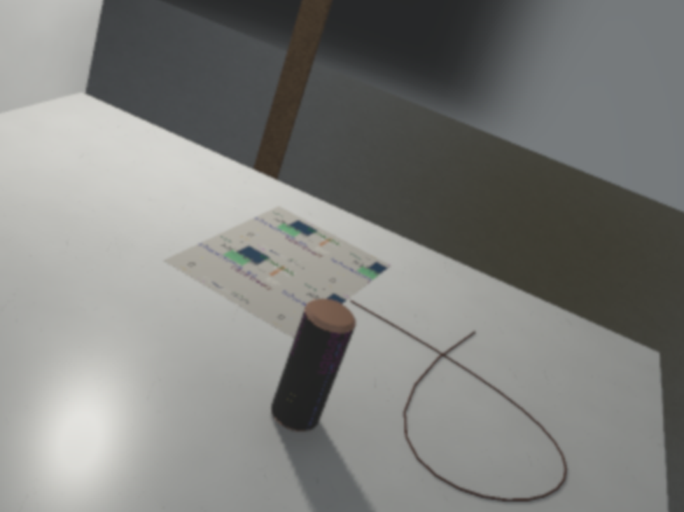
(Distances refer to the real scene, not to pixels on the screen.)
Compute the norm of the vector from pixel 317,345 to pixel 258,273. Around 0.319 m
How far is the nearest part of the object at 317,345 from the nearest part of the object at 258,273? Around 0.111 m
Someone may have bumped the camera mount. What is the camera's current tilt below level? Around 27 degrees
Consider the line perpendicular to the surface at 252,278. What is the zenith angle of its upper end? Around 0 degrees
